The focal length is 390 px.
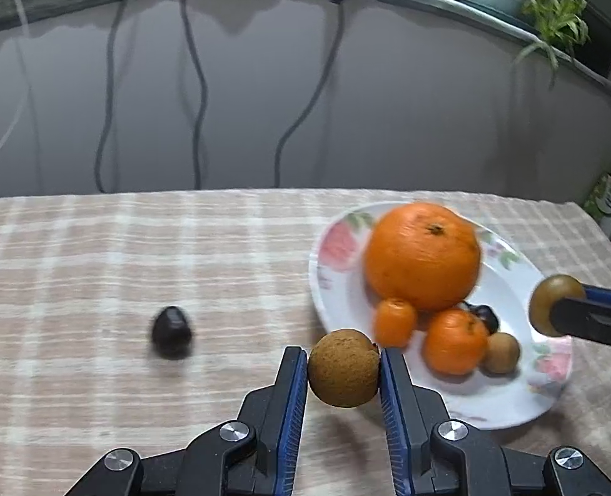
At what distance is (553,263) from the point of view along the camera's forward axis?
0.325 m

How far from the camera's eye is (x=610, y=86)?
1.698ft

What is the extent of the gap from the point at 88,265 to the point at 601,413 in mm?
360

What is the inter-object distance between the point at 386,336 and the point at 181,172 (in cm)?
37.8

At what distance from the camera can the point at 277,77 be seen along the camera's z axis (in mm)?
427

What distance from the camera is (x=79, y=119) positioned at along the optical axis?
0.387 m

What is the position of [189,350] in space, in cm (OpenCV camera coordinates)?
(-6.2, 5.3, 19.2)

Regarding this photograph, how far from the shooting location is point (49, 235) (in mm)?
226

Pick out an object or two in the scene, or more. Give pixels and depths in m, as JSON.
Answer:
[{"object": "flowered plate", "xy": [336, 276], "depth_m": 0.218}, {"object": "checked cloth", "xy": [39, 282], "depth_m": 0.197}, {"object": "dark fruit", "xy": [171, 332], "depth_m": 0.180}, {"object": "small brown round fruit", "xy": [343, 368], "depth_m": 0.118}]

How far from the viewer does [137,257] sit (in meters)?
0.230

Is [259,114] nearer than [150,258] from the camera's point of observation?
No

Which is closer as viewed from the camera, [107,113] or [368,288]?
[368,288]

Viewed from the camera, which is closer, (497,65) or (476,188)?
(497,65)

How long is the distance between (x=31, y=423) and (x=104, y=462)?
0.122 m

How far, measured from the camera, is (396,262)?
20.6 cm

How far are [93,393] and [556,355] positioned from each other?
263 millimetres

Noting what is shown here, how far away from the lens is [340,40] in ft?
1.343

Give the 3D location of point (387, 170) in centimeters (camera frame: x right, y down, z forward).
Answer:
(12.2, -11.7, 56.4)
